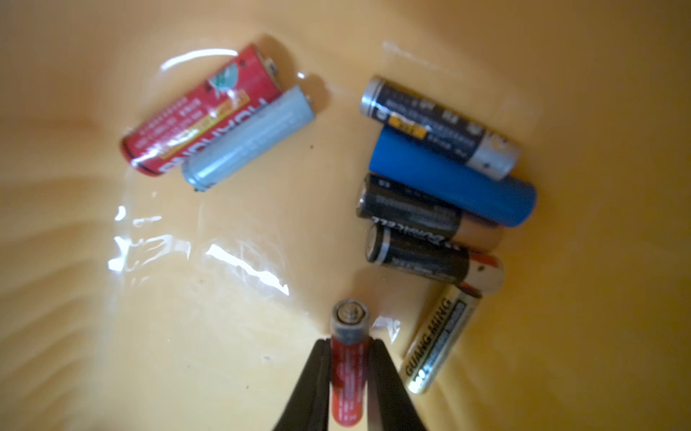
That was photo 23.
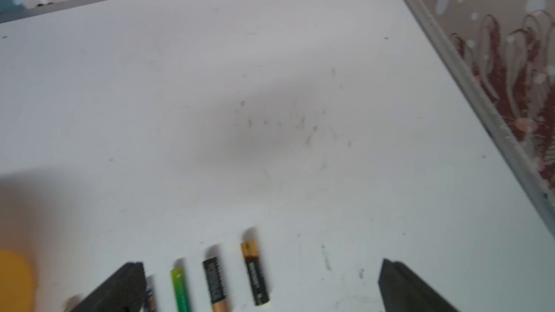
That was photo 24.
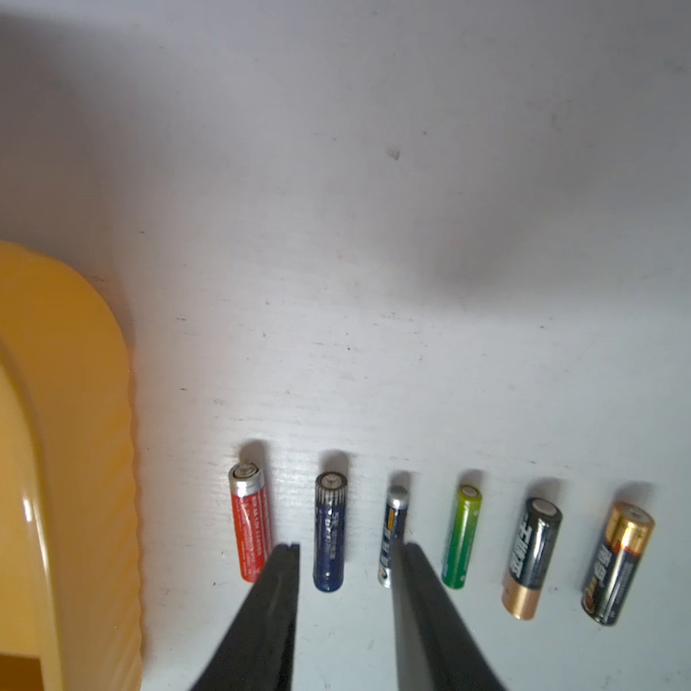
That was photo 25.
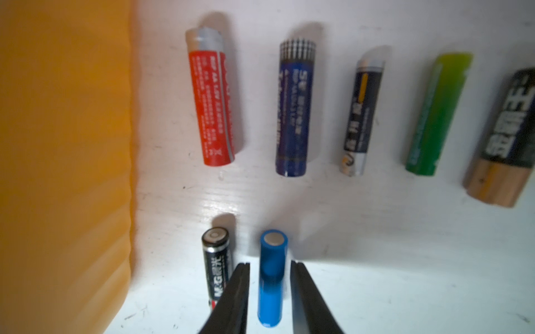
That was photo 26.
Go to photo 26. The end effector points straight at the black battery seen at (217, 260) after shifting 2.4cm left and 0.9cm up.
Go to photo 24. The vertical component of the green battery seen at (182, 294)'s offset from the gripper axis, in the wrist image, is 12.3cm down.
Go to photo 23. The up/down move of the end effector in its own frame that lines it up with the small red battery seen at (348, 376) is 0.1cm down.
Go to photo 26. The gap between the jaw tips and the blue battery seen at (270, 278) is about 0.5cm.
